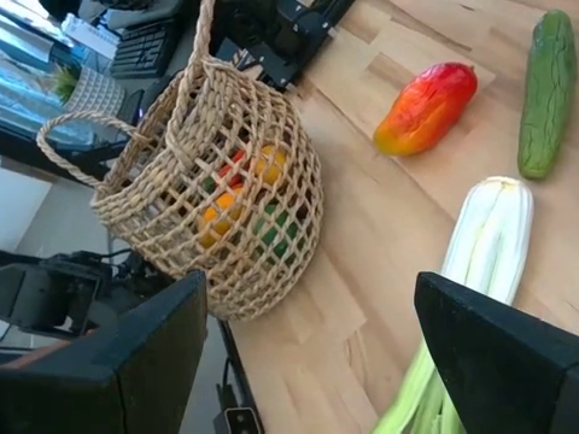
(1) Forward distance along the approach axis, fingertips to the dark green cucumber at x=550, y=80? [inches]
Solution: roughly 10 in
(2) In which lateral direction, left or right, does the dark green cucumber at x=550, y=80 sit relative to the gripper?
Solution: right
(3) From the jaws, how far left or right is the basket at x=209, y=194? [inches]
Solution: 3 in left
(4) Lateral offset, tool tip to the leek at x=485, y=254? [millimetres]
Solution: 160 mm right
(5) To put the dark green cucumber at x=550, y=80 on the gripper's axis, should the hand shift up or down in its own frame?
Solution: up
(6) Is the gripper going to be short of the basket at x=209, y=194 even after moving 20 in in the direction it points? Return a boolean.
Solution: false
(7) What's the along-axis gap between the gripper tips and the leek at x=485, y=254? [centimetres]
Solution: roughly 20 cm
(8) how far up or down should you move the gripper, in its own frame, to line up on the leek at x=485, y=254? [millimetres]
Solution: 85 mm down
